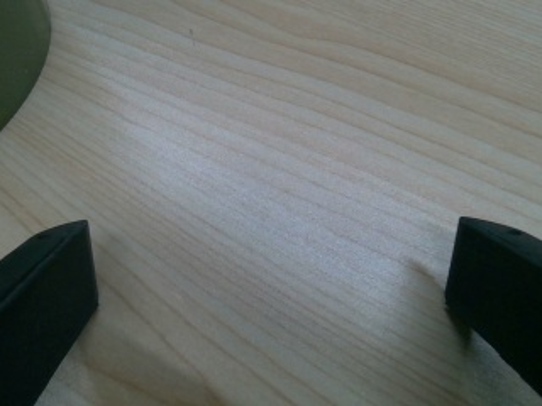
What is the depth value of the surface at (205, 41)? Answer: Estimated at 5.5 in.
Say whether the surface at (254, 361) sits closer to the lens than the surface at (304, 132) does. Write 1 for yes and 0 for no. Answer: 1
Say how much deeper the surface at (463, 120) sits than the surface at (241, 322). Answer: The surface at (463, 120) is 1.5 in farther back.
